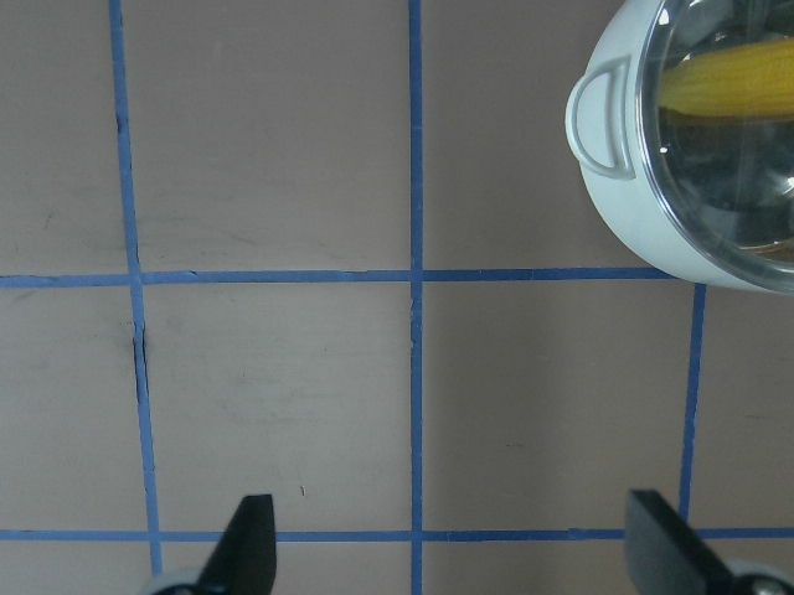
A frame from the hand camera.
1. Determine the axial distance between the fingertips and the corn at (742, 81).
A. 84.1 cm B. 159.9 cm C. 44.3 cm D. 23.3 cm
D.
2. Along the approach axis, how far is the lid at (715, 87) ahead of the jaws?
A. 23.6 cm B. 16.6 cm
A.
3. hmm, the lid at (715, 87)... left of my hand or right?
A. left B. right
B.
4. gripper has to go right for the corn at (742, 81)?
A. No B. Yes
B.
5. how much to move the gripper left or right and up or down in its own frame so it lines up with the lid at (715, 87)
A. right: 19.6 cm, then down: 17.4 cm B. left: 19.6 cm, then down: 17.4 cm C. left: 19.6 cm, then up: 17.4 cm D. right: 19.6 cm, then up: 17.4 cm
D.
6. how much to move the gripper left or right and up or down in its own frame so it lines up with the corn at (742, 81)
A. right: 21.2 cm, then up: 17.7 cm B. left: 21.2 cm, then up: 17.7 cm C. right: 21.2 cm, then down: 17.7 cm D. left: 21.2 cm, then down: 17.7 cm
A.
